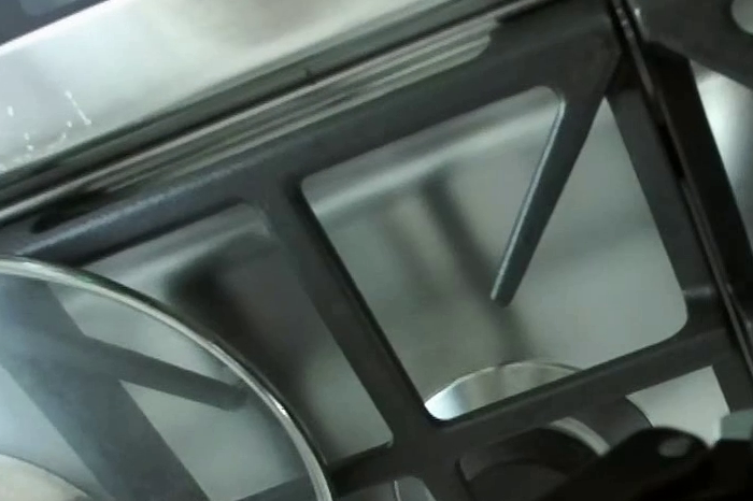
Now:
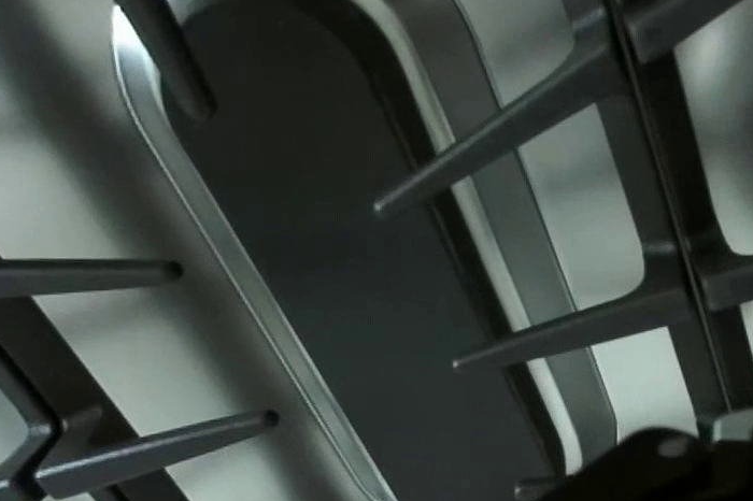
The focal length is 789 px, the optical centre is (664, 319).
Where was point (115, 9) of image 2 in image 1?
hidden
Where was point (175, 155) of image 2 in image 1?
out of view
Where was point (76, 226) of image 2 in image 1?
out of view
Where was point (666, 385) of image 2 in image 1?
out of view
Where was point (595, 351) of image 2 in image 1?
out of view
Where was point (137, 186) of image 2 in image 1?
out of view
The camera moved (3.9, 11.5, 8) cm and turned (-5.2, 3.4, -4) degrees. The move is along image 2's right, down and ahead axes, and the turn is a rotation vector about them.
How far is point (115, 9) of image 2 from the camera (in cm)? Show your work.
Same point in image 1: hidden, so can't triangulate
Estimated depth ≈ 24.9 cm
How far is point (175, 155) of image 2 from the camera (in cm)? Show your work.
Same point in image 1: out of view, so can't triangulate
Estimated depth ≈ 26.8 cm
